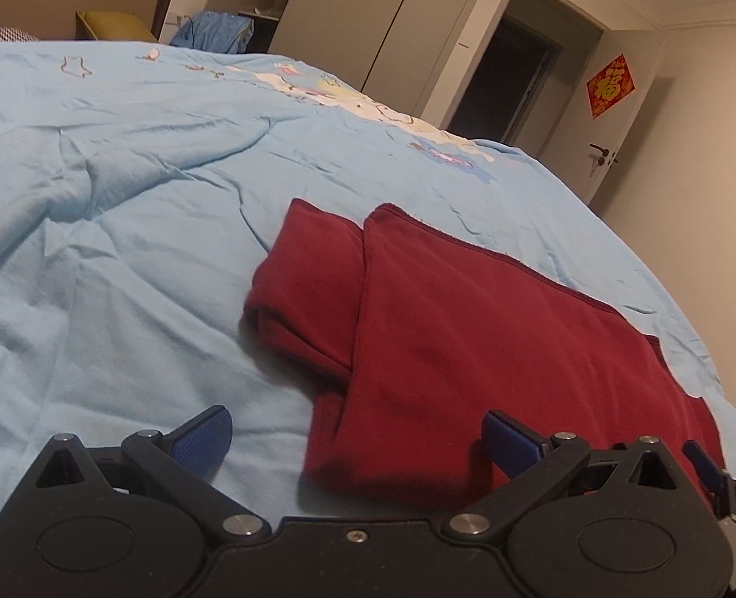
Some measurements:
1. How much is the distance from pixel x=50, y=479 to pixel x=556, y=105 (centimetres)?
467 centimetres
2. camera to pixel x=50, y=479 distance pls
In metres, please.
0.06 metres
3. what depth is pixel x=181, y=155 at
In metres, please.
0.28 metres
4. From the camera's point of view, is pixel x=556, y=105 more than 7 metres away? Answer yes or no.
no
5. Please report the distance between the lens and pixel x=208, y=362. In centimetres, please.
15 centimetres
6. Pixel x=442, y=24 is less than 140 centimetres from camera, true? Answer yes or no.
no
